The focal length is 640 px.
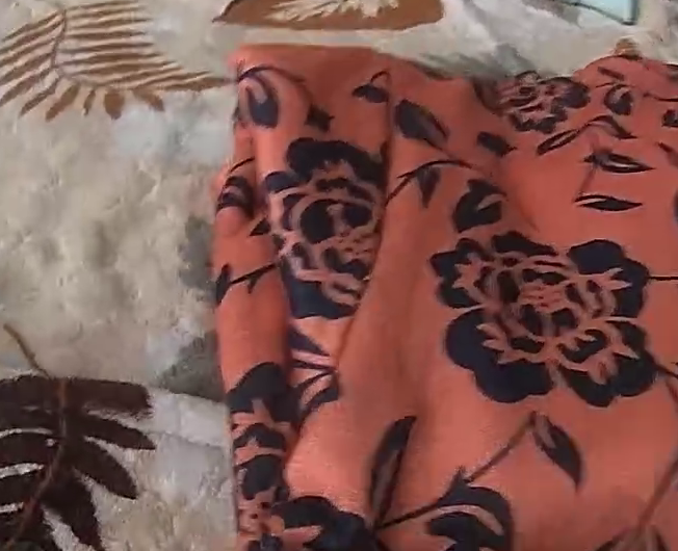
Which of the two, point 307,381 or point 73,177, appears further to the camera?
point 73,177

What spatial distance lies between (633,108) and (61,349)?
255 mm

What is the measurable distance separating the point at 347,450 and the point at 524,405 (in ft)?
0.16

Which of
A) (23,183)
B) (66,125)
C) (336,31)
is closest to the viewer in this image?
(23,183)

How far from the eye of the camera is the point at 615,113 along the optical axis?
25.3cm

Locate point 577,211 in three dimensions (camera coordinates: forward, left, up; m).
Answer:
(0.219, -0.086, 0.025)

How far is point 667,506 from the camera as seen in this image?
5.79 inches

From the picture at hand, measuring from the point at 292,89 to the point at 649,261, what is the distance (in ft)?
0.43

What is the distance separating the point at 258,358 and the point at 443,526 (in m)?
0.07

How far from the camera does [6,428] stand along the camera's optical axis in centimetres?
18.0

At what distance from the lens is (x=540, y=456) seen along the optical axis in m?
0.15

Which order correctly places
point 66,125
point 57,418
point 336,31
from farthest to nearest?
point 336,31 → point 66,125 → point 57,418

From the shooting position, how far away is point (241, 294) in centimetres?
18.5

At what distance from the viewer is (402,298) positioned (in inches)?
6.91

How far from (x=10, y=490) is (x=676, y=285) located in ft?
0.73

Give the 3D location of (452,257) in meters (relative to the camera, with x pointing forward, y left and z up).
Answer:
(0.189, -0.034, 0.006)

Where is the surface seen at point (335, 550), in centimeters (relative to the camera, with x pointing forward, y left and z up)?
(13.3, 0.0, -6.1)

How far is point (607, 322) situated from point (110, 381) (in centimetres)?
15.8

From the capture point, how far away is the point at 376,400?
156mm

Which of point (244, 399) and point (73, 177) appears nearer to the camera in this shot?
point (244, 399)

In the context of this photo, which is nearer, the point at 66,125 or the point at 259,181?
the point at 259,181

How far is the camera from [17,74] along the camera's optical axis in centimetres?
32.7

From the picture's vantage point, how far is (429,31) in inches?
16.08
